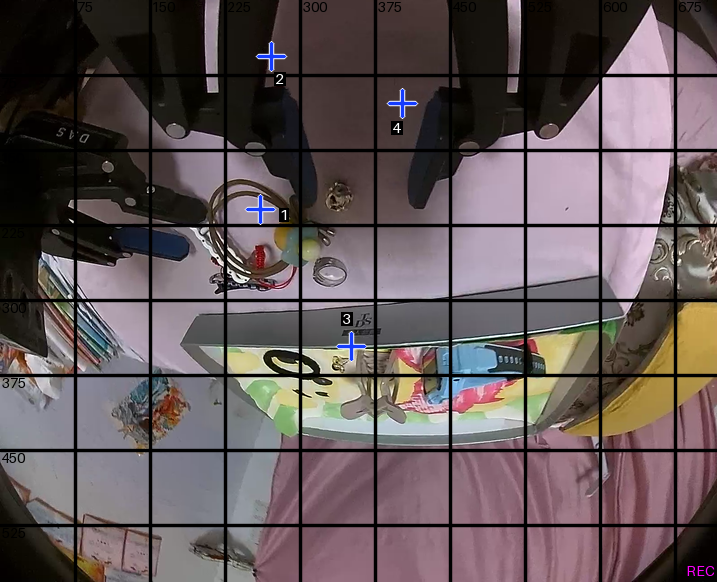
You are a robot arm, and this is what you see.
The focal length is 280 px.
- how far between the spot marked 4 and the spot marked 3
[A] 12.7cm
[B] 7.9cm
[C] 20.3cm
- A
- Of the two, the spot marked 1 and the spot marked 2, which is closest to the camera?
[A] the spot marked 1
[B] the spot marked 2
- B
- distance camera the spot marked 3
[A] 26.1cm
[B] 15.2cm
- B
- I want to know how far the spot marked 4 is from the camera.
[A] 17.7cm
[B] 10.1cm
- B
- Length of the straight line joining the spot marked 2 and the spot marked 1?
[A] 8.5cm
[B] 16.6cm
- A
